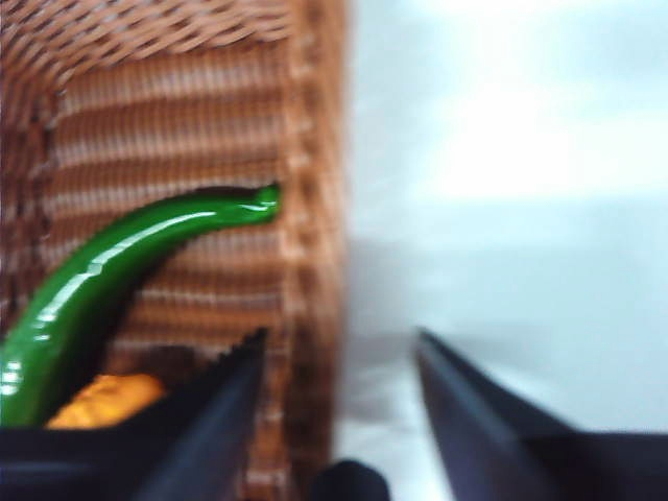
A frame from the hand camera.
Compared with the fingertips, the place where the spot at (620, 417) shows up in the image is lower.
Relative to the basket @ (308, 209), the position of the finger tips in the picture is lower.
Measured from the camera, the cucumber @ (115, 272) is 0.171 m away.
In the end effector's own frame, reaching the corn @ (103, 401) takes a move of 0.081 m left, 0.033 m down and 0.026 m forward.
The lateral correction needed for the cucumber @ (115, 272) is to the left.
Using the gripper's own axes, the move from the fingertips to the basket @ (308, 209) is 0.010 m left, 0.037 m up and 0.015 m forward.
